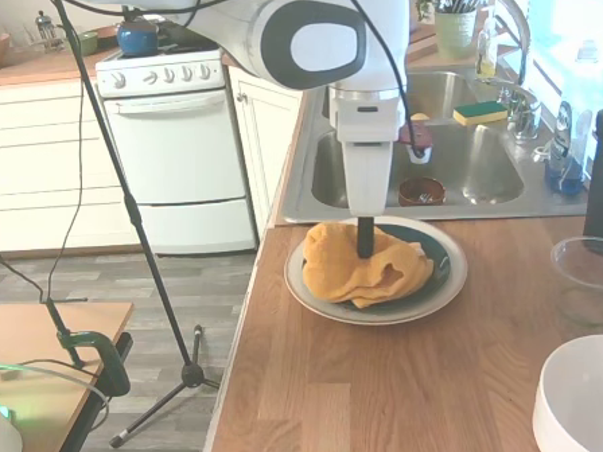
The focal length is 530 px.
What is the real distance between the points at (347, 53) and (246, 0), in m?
0.152
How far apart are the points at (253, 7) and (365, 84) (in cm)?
14.6
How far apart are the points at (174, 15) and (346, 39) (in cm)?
19.2
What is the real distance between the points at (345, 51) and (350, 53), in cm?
0.7
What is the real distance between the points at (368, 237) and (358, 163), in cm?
15.0
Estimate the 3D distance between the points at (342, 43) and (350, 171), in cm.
12.6
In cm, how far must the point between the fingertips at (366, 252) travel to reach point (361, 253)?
1.0
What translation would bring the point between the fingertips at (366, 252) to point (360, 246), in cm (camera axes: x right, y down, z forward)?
-1.0, -0.8, -1.3
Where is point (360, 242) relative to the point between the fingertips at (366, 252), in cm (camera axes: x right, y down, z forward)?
-1.1, -1.3, -1.7
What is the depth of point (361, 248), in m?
0.680
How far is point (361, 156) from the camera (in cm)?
54.5
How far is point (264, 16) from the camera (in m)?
0.517
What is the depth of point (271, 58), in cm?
51.1
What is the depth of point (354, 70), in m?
0.534
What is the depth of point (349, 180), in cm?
55.1
